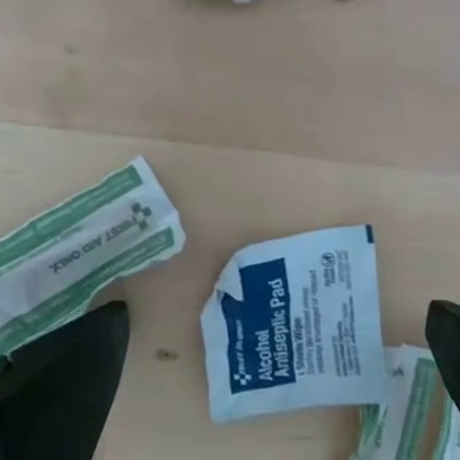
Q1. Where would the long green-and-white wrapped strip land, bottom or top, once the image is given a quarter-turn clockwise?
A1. top

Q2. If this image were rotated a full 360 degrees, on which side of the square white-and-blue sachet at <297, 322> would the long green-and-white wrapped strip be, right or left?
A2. left

